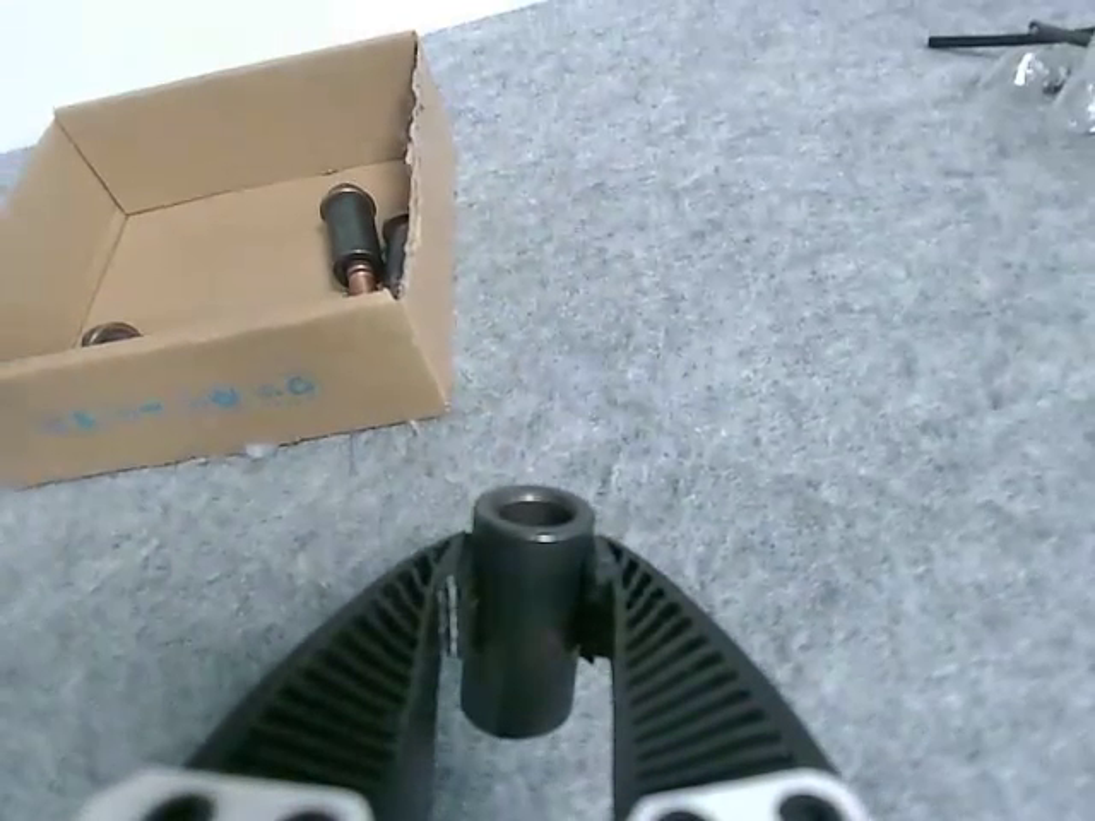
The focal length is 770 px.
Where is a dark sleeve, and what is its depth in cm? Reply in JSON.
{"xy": [527, 625], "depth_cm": 12.2}
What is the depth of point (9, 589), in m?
0.228
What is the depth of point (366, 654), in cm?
9.4
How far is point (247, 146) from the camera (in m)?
0.321
